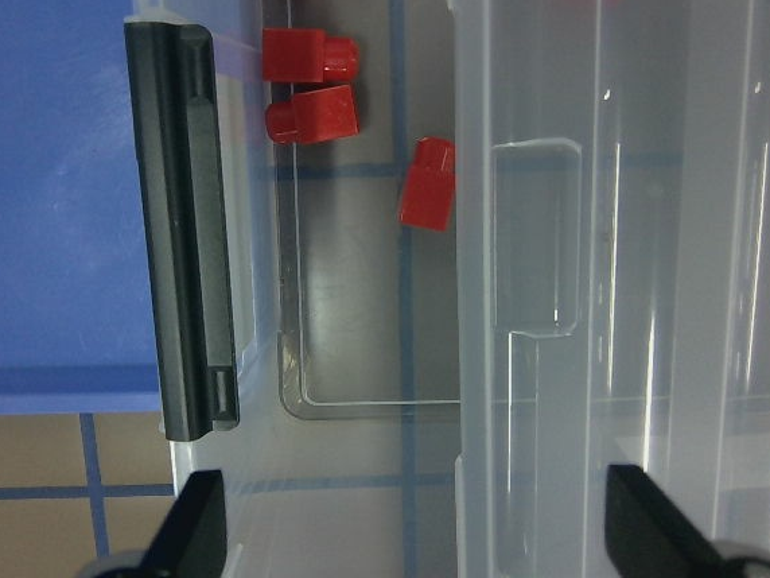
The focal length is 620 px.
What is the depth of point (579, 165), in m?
0.43
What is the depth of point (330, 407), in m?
0.46
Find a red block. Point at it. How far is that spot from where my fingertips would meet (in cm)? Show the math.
Where the fingertips would meet: pixel (411, 481), depth ≈ 16.0 cm
Red block: pixel (430, 186), depth ≈ 38.8 cm
Ahead = object depth - fingertip depth = 38.8 - 16.0 = 22.8 cm
Right of the fingertips ≈ 2.9 cm
Down from the fingertips ≈ -10.1 cm
Straight-line distance = sqrt(ahead^2 + right^2 + down^2) = sqrt(22.8^2 + 2.9^2 + (-10.1)^2) = 25.1 cm
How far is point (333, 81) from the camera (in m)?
0.39
